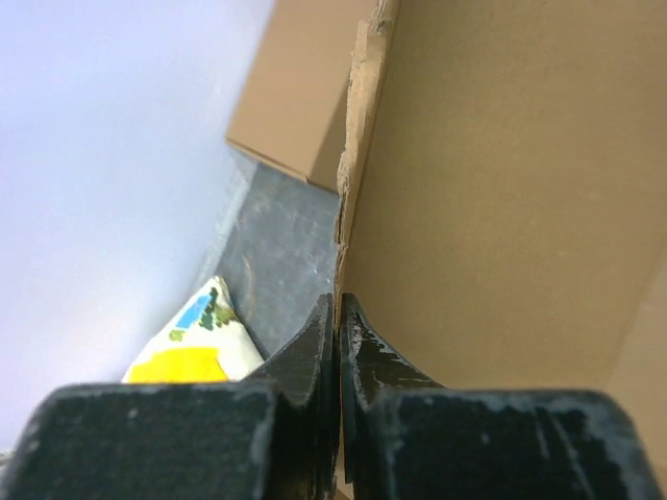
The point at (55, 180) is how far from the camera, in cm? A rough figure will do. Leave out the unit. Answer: 45
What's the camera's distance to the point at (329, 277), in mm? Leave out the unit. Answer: 453
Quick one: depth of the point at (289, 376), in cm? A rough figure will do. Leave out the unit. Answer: 8
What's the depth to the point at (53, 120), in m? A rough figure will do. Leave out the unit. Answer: 0.43
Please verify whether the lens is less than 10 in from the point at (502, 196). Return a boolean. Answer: True
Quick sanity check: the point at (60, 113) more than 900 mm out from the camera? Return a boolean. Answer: False
